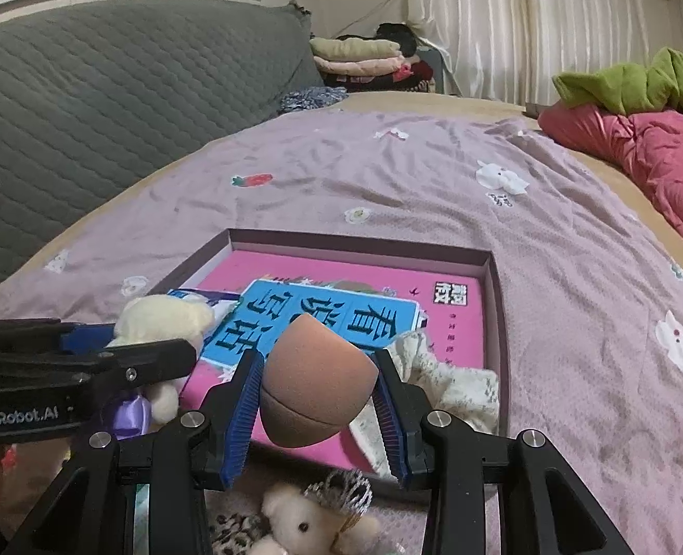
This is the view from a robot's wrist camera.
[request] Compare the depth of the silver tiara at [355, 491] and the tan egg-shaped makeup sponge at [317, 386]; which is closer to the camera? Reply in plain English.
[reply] Of the silver tiara at [355, 491] and the tan egg-shaped makeup sponge at [317, 386], the lower depth value goes to the tan egg-shaped makeup sponge.
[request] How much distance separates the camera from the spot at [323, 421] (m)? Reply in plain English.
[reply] The camera sees the spot at [323, 421] at a depth of 0.10 metres.
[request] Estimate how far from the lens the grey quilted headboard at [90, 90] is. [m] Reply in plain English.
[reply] The distance between the lens and the grey quilted headboard at [90, 90] is 0.47 metres.
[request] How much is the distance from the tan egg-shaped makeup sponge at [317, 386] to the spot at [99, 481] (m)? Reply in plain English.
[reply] The actual distance between the tan egg-shaped makeup sponge at [317, 386] and the spot at [99, 481] is close to 0.07 metres.
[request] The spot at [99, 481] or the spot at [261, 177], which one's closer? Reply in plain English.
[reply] Between the spot at [261, 177] and the spot at [99, 481], the lens is nearest to the spot at [99, 481].
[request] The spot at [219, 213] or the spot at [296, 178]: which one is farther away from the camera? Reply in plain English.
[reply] Of the spot at [219, 213] and the spot at [296, 178], the one with the larger depth is the spot at [296, 178].
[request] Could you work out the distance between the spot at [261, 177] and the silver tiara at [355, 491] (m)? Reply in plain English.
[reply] As the crow flies, the spot at [261, 177] to the silver tiara at [355, 491] is 0.52 metres.
